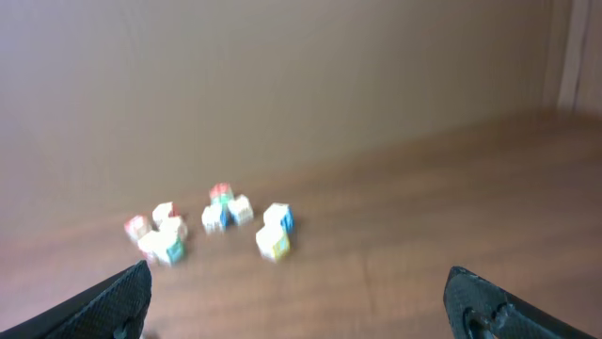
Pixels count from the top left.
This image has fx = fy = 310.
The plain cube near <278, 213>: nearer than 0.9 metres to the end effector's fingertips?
yes

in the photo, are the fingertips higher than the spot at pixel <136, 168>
no

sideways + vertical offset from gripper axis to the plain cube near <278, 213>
left: 0.030 metres and down: 0.174 metres

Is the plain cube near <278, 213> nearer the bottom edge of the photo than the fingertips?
no

